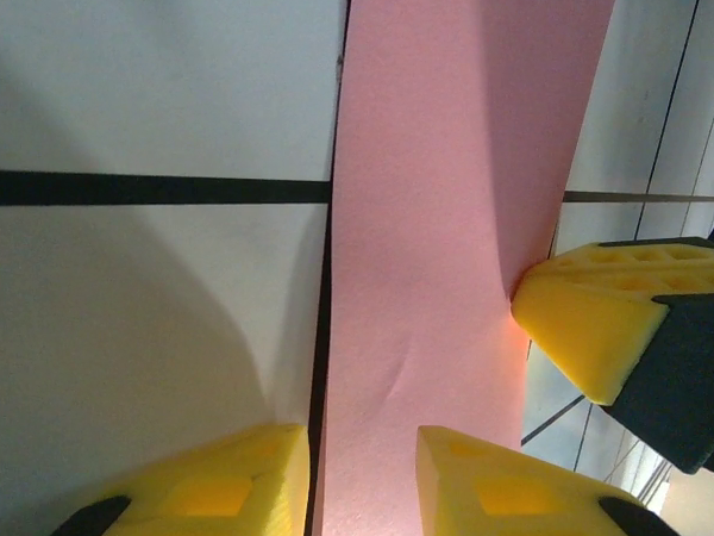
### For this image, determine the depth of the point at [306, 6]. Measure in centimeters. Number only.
7.3

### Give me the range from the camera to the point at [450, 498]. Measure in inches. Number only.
2.6

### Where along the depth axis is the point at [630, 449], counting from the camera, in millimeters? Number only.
375

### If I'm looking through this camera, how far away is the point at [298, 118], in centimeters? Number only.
7.7

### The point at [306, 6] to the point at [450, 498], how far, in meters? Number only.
0.076

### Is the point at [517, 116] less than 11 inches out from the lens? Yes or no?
yes

